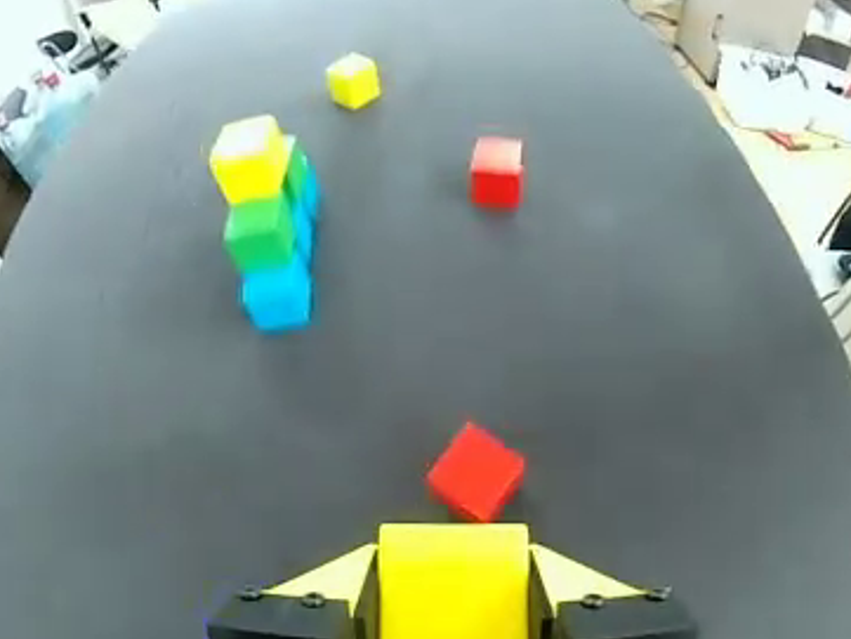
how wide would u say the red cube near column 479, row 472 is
3.4 centimeters
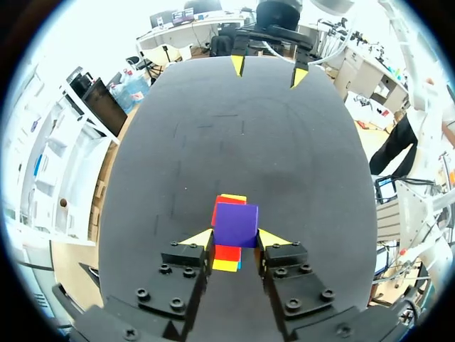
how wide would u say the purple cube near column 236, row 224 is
3.0 centimeters
